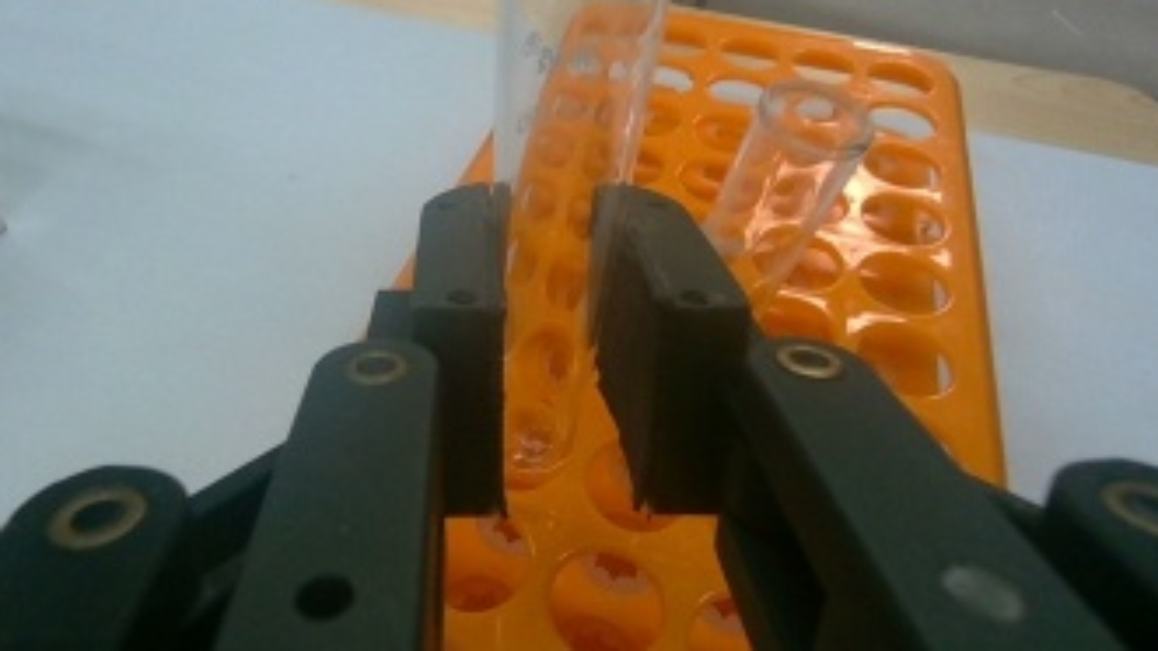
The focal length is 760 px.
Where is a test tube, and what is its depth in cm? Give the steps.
Pixel: (809, 134)
Opposite edges: (731, 166), (831, 216)
Size in pixels = √((831 - 731)² + (216 - 166)²) = 112 px
Real size ≈ 1.5 cm
Distance = focal length · real size / size in pixels = 760 · 1.5 / 112 = 10.2 cm
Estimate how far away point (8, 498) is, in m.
0.185
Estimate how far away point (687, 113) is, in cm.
21.6
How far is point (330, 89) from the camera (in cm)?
31.4
